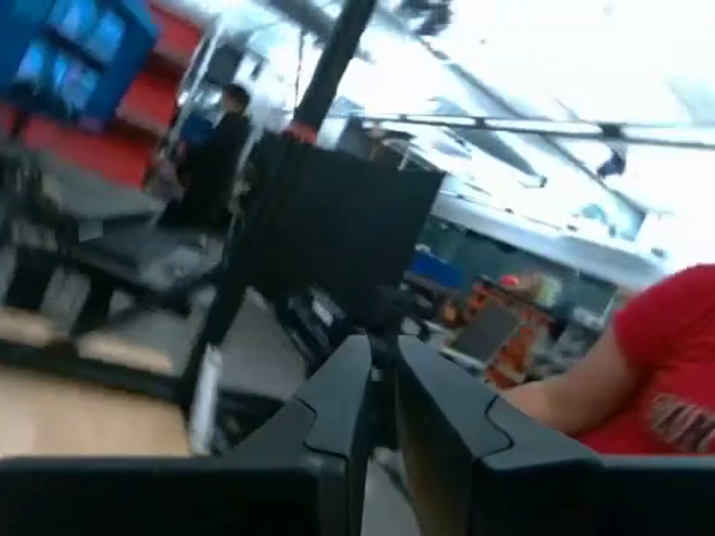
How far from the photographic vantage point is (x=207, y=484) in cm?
3.5

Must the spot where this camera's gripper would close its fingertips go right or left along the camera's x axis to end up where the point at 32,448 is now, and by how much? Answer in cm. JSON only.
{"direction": "left", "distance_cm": 37.2}

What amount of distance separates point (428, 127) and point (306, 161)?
4.735 metres

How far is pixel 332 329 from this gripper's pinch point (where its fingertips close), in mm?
767

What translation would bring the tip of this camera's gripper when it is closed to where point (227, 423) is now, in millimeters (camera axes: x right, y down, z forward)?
(-215, 228, 650)

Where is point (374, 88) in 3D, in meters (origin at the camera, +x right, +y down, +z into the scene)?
(0.176, -1.874, 5.059)

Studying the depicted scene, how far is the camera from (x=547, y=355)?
341.9 centimetres

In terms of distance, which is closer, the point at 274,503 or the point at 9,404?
the point at 274,503

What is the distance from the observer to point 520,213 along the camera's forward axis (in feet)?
16.985

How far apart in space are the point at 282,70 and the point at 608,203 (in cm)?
363.2

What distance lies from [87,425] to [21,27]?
935 mm

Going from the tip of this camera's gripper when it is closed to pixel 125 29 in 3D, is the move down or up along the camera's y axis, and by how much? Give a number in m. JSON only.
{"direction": "up", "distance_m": 0.712}

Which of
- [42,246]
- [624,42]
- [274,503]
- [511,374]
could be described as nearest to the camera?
[274,503]

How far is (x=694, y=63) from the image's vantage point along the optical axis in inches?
149.54

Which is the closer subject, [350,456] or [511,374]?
[350,456]

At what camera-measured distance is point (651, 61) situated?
12.955 ft

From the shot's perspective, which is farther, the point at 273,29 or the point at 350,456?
the point at 273,29

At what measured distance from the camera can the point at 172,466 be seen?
0.115 ft

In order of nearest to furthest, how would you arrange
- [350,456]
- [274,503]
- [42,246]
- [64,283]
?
[274,503]
[350,456]
[42,246]
[64,283]

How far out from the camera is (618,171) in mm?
5021

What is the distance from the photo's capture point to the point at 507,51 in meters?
4.464

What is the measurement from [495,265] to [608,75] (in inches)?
78.49

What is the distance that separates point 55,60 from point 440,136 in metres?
4.452

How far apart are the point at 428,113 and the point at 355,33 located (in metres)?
4.666

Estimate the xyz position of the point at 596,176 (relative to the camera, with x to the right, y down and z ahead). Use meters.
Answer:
(2.503, -0.959, 5.109)

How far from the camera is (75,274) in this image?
1.073 metres

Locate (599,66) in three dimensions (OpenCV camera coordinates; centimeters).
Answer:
(208.2, -173.8, 419.5)
